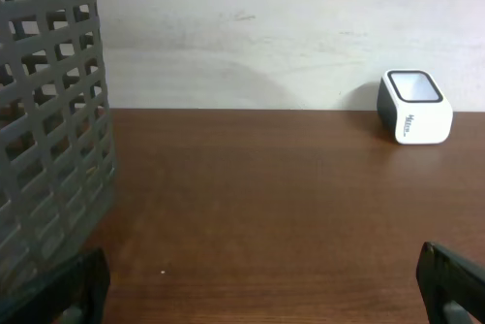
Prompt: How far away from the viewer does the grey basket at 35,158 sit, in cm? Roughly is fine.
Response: 23 centimeters

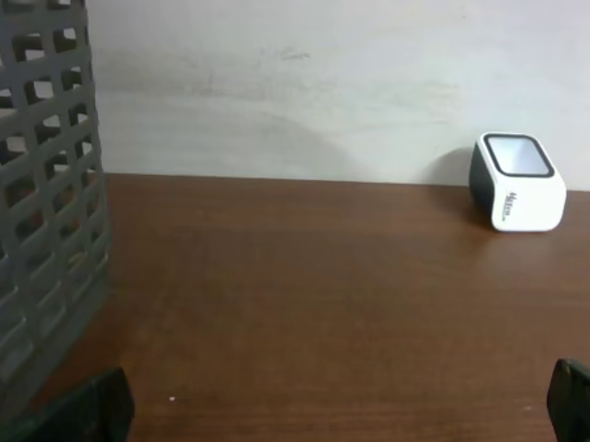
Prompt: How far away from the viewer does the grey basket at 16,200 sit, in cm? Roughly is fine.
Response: 25 centimeters

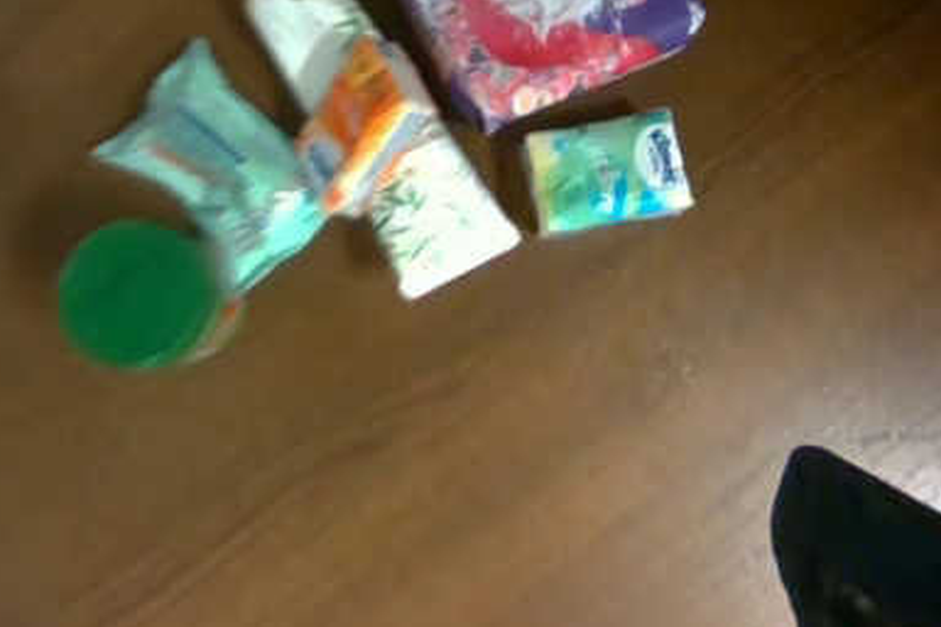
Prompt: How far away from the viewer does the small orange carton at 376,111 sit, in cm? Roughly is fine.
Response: 36 centimeters

